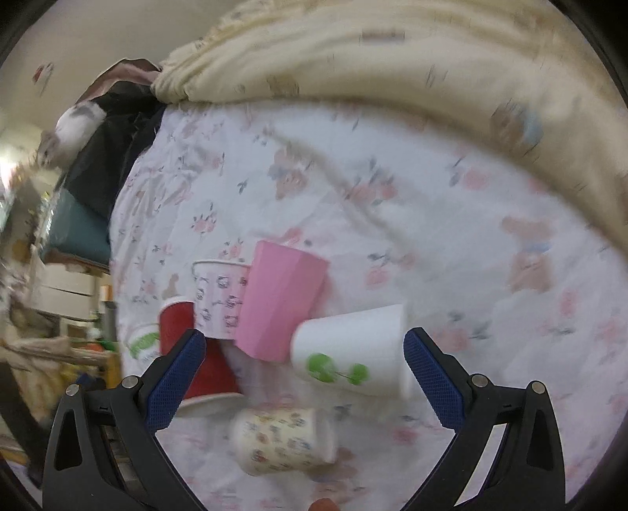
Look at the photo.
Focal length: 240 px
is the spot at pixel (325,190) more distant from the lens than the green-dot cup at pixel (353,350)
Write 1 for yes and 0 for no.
1
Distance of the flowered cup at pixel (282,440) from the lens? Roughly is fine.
0.14m
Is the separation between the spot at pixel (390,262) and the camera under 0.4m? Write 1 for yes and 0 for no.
1
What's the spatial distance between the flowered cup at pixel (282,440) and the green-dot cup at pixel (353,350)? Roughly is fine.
0.09m
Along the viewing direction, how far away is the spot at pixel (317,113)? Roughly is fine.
0.26m
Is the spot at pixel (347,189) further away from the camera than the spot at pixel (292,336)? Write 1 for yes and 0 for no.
1
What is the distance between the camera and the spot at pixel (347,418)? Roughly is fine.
0.18m
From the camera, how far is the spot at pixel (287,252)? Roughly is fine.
0.18m
